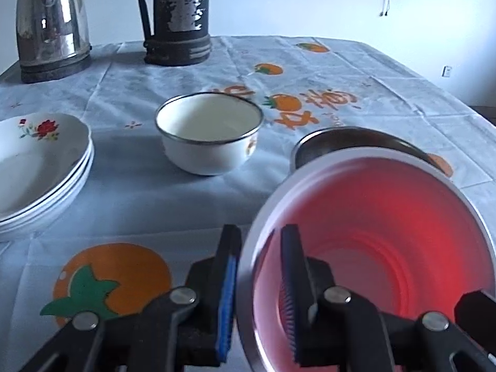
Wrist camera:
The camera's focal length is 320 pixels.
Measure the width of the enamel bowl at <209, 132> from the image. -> 88mm
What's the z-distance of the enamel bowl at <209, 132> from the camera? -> 350mm
